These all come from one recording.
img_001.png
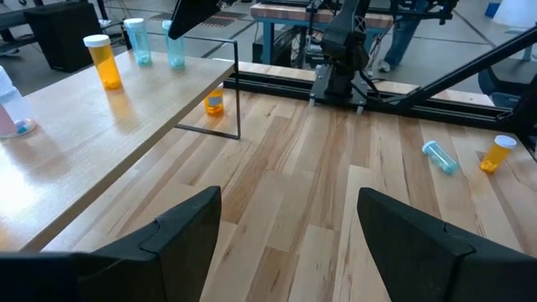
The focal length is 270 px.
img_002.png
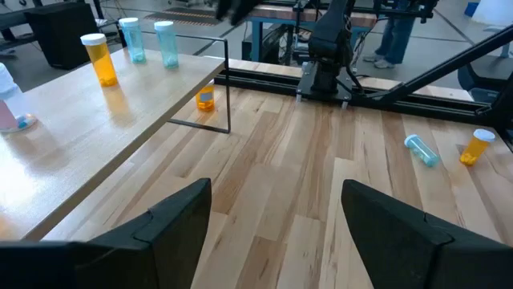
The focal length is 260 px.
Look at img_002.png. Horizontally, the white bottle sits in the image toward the left.
